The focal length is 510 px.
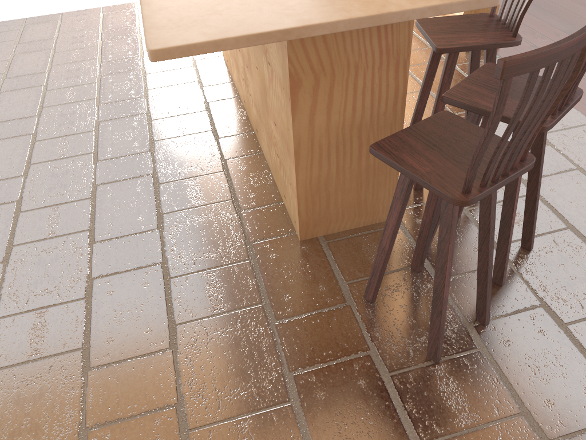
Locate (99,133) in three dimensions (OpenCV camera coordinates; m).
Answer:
(-1.39, -0.62, 3.64)

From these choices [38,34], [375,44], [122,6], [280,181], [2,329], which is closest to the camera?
[375,44]

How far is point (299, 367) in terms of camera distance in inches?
83.2

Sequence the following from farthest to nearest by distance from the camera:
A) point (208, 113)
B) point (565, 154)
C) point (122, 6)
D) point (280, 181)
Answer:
point (122, 6), point (208, 113), point (565, 154), point (280, 181)

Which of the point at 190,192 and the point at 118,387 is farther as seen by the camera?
the point at 190,192

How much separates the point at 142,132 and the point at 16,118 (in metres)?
1.08

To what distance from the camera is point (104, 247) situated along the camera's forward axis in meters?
2.74

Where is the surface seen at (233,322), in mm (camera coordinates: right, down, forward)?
(-269, 464, 2307)

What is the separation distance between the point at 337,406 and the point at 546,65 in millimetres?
1394

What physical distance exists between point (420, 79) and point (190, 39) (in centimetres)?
280

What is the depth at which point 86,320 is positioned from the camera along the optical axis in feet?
7.76

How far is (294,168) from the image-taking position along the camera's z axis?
2390 mm

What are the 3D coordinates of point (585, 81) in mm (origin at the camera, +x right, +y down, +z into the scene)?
(2194, -1042, 3812)

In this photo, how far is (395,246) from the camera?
2613 mm

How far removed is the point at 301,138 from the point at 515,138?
102 cm

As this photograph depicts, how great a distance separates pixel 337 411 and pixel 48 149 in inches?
107

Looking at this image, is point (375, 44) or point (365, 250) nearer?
point (375, 44)

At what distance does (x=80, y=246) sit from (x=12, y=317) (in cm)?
50

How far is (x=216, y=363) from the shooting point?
7.06 ft

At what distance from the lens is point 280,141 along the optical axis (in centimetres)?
261

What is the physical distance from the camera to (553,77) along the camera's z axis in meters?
1.34

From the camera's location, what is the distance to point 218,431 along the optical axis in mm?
1925

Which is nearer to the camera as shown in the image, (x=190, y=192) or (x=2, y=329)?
(x=2, y=329)
